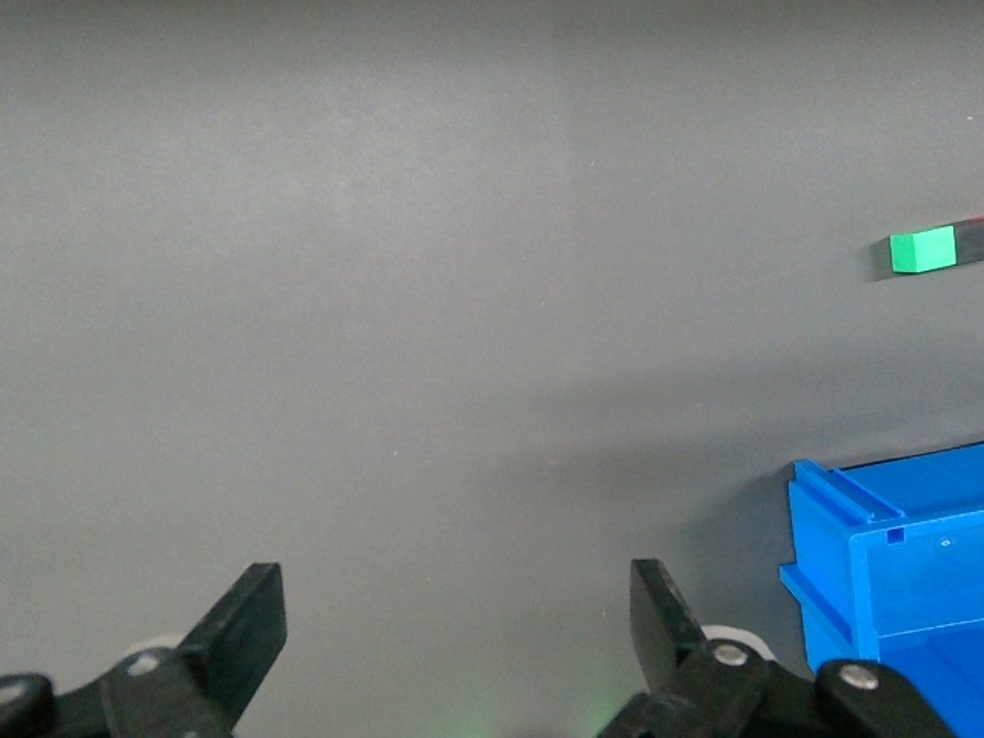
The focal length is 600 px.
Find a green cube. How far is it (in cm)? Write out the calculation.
Location: (930, 249)
Endpoints: (920, 232), (927, 270)
Size in the image = sqrt((927 - 920)^2 + (270 - 232)^2) = 39 px
Physical size ≈ 3.5 cm
Depth = focal length * physical size / size in the image = 600 * 3.5 / 39 = 53.8 cm
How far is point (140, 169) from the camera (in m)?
0.552
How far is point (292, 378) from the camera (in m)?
0.591
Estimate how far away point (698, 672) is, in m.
0.100
